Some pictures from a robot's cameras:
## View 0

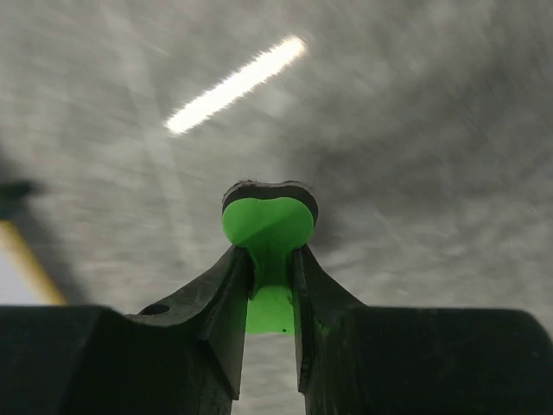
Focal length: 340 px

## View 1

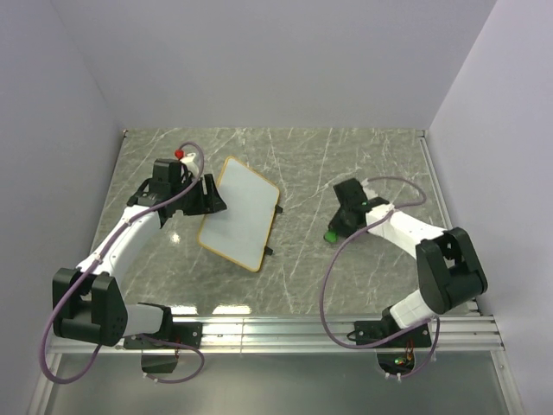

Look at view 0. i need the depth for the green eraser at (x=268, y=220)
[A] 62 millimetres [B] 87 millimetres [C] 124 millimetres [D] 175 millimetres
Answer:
[C]
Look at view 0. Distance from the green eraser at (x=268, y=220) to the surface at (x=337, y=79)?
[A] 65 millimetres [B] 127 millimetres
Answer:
[A]
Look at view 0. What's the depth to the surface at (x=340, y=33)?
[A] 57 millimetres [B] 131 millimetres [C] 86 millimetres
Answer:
[B]
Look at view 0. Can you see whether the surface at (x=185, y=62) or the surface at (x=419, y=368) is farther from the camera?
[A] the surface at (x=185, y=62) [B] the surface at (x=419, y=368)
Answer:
[A]
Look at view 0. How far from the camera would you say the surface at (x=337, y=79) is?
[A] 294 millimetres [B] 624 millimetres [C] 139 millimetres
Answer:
[C]
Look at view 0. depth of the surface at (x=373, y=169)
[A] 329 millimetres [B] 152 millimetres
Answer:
[B]
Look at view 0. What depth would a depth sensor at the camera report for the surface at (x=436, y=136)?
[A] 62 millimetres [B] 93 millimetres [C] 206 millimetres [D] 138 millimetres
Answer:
[D]
